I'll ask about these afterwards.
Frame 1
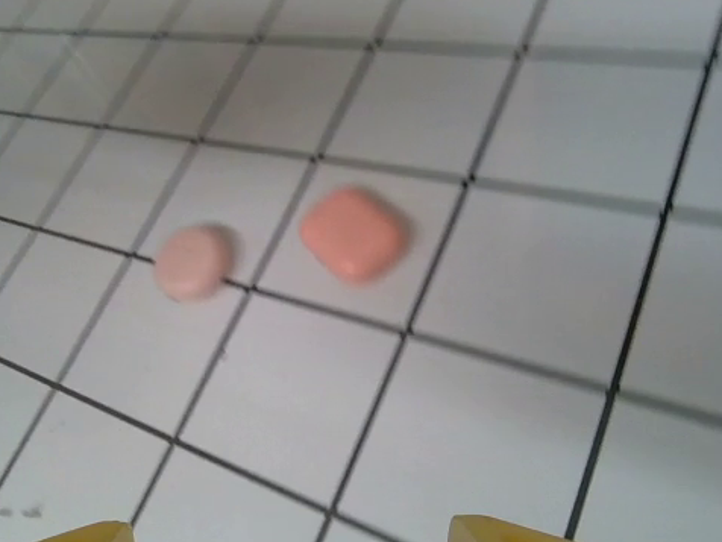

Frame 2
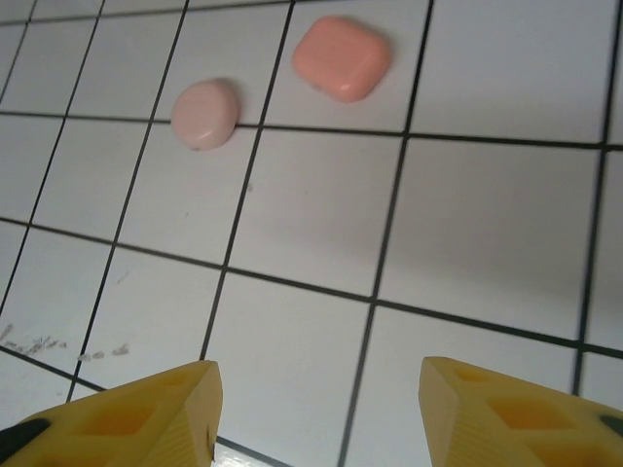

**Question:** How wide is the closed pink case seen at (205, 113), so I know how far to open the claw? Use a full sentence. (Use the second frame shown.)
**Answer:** The span of the closed pink case seen at (205, 113) from edge to edge is 1.9 in.

